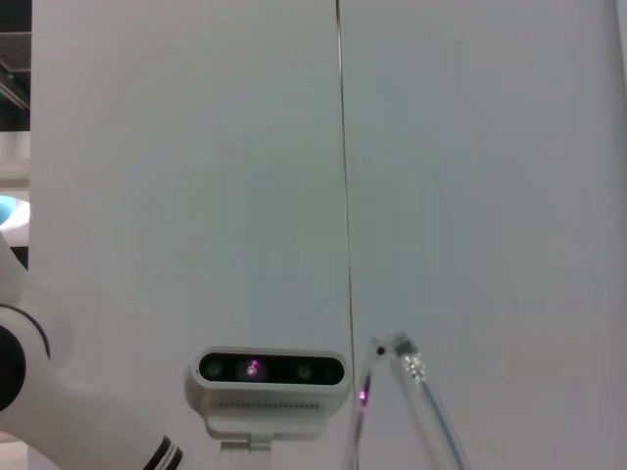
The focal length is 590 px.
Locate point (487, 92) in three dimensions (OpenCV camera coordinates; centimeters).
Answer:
(19.9, -17.1, 71.0)

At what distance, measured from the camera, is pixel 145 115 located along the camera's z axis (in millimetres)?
695

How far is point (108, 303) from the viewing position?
67.5 centimetres

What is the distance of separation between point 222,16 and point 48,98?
22.4 cm

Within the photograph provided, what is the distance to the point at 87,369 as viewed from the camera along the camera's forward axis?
26.18 inches

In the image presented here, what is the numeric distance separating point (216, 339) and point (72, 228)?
207 mm

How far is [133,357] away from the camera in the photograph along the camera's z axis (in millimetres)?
670

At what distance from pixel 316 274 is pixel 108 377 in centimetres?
25.9

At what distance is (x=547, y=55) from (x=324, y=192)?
1.032 ft

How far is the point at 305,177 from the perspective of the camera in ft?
2.28

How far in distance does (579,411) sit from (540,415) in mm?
46

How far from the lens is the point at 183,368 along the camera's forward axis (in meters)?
0.67

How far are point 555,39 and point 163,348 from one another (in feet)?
1.93

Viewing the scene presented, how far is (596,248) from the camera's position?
70.6cm

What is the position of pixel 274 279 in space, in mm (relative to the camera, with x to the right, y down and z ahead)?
(-53, 50, 685)

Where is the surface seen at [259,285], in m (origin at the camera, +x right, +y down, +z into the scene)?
(-0.071, 0.057, 0.683)

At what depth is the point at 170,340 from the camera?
67.4cm

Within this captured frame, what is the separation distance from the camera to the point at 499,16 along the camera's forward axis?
28.16 inches
